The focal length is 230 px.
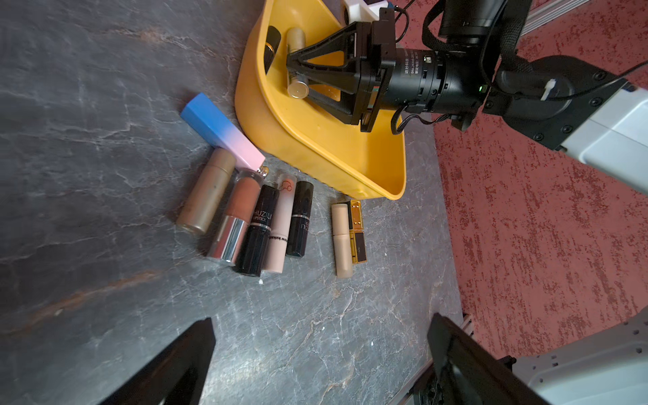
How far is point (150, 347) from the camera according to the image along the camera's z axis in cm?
14.6

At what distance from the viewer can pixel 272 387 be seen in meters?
0.200

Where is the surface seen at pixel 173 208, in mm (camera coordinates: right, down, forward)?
(-110, 5, 168)

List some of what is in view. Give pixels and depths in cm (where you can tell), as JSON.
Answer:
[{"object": "gold lipstick", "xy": [297, 38], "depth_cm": 25.7}, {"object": "black lipstick", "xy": [272, 45], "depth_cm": 24.0}, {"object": "blue-and-pink box", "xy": [221, 129], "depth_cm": 18.6}, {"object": "shallow yellow-orange storage box", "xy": [316, 140]}]

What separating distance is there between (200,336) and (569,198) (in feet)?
2.636

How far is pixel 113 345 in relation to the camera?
0.440 feet

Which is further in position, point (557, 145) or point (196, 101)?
point (557, 145)

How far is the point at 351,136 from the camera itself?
35.8 centimetres

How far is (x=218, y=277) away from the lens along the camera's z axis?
0.184 m

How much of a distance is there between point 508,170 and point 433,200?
0.243m

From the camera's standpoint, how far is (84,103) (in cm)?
14.3

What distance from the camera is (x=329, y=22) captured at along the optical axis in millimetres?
256

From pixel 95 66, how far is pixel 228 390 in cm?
23.4

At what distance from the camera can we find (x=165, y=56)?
18.3 centimetres

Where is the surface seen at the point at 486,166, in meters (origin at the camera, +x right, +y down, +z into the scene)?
(0.491, -0.096, 0.675)

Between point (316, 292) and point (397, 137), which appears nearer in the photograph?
point (316, 292)

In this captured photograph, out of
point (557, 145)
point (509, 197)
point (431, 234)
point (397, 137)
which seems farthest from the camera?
point (509, 197)

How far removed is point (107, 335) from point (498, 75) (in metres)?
0.336
